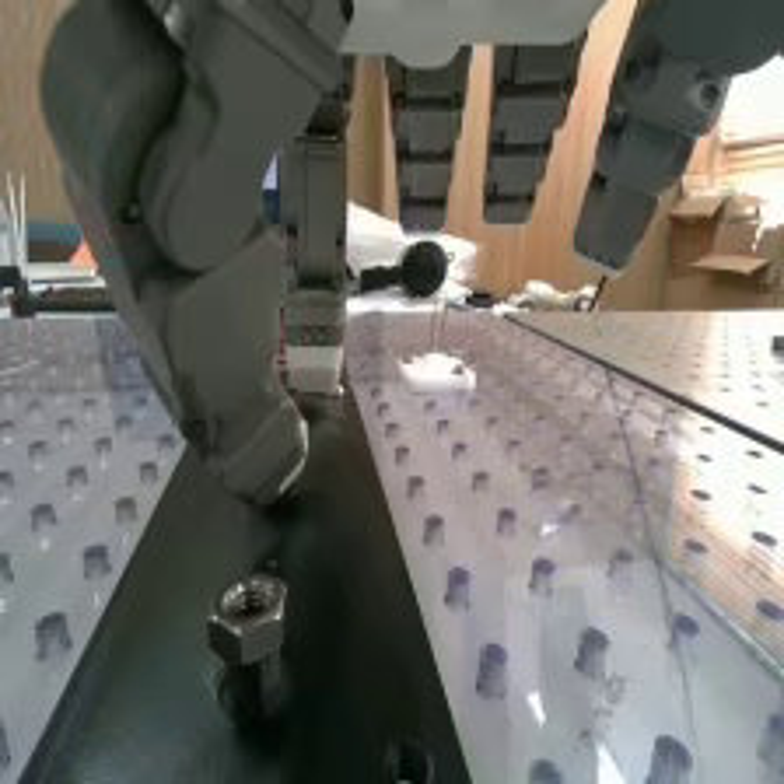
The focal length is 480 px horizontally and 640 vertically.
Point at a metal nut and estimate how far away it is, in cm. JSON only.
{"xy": [246, 617], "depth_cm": 8.4}
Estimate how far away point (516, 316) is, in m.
0.508
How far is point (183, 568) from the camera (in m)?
0.118
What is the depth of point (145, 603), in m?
0.106
